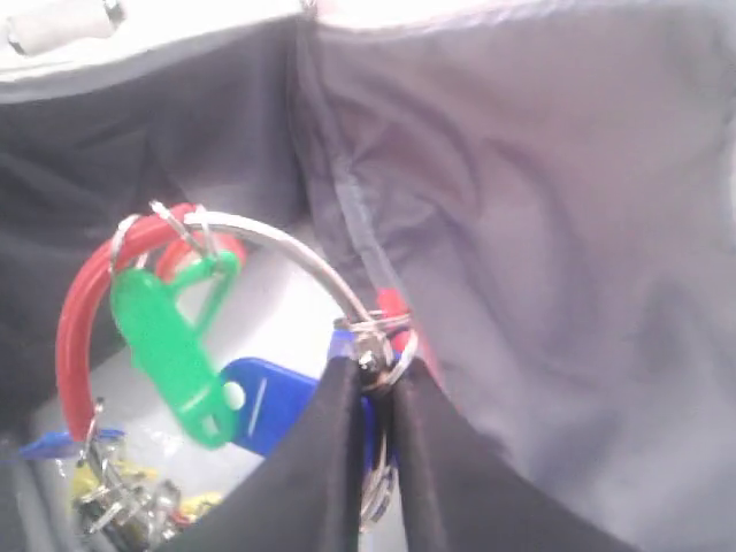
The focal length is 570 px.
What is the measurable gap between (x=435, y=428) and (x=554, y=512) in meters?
0.025

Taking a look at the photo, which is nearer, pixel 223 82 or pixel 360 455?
pixel 360 455

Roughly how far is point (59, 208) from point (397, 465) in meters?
0.225

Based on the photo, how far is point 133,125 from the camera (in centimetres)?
27.1

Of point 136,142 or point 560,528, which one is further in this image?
point 136,142

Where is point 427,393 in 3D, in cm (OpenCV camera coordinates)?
(1.0, 2.5, 9.9)

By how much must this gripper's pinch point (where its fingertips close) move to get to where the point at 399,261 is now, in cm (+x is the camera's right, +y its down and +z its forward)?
(1.6, -2.9, 19.1)

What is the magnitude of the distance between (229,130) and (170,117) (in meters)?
0.034

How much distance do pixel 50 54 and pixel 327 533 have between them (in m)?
0.260

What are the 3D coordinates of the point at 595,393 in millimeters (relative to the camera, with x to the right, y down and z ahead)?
(108, 67, 271)

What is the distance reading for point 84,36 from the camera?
262 millimetres

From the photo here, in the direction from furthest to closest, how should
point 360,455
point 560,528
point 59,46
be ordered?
point 59,46 → point 360,455 → point 560,528

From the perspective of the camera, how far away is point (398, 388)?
0.103m

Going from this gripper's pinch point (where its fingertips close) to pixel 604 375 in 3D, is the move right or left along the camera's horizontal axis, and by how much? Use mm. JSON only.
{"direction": "right", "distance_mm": 112}

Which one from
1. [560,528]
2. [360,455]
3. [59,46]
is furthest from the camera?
[59,46]

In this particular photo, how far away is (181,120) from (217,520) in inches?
9.92

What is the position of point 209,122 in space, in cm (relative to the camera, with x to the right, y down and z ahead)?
(-8.2, -6.8, 29.7)

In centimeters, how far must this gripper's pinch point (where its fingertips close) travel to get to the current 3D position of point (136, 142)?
21.1

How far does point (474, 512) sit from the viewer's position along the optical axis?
66mm

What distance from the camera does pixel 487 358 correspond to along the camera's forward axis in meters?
0.286

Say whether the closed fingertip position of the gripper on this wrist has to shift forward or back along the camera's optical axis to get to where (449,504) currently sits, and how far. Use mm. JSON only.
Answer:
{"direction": "back", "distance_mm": 52}

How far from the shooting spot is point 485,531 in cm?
6.1

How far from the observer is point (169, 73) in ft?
0.890

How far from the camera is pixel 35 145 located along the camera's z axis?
0.810 ft

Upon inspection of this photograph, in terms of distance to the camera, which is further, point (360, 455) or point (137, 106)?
point (137, 106)

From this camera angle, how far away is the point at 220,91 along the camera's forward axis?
293 millimetres

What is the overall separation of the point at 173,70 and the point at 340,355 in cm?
20.8
